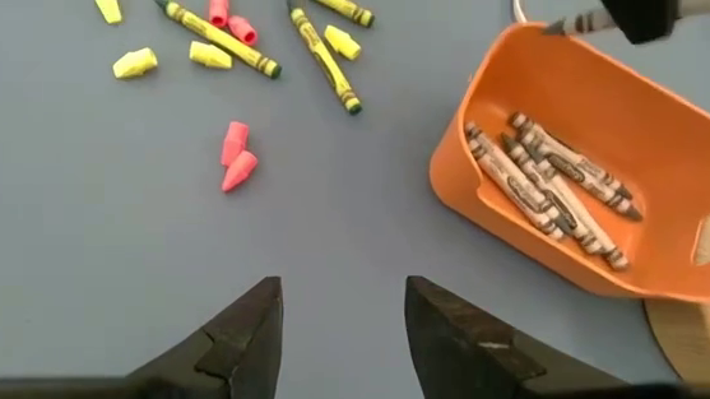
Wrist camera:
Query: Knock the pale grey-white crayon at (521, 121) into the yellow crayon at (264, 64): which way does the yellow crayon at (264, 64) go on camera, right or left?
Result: left
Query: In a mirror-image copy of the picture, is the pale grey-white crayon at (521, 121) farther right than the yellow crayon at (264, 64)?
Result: no
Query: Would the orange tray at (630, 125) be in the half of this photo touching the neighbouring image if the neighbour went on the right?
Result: yes
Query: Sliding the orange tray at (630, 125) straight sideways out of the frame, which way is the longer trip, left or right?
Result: left
